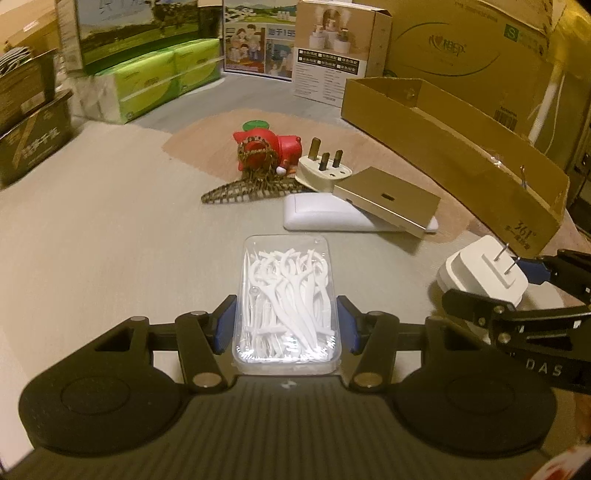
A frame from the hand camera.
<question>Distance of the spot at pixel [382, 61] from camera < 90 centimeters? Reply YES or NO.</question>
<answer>YES</answer>
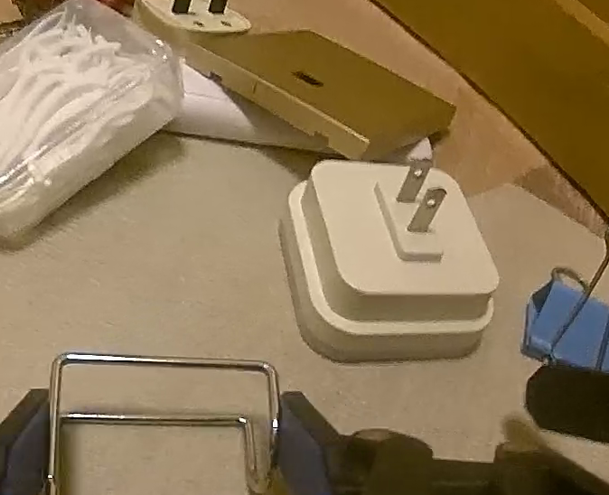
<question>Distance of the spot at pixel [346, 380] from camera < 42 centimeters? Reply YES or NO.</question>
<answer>YES</answer>
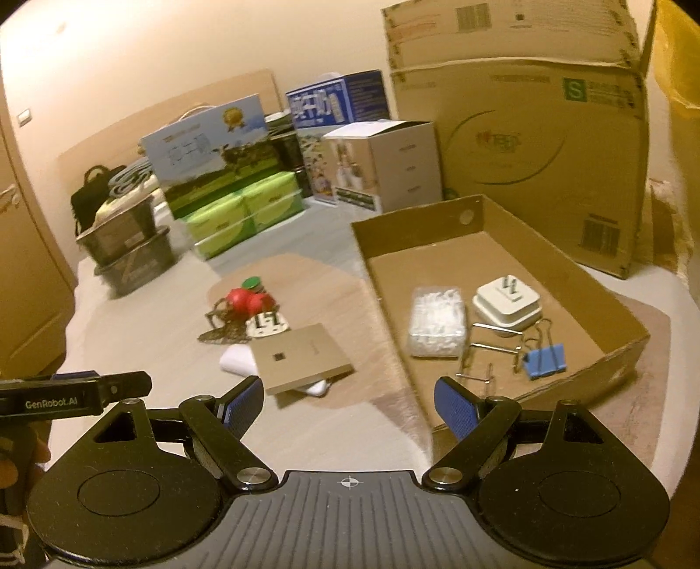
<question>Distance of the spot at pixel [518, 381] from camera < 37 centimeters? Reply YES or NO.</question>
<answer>YES</answer>
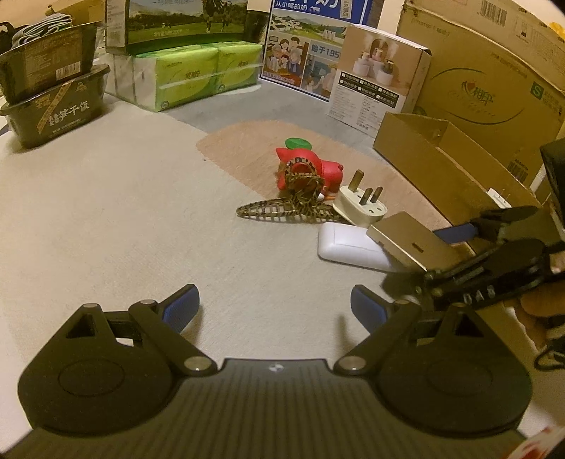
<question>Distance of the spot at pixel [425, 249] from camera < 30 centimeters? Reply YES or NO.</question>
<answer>YES</answer>
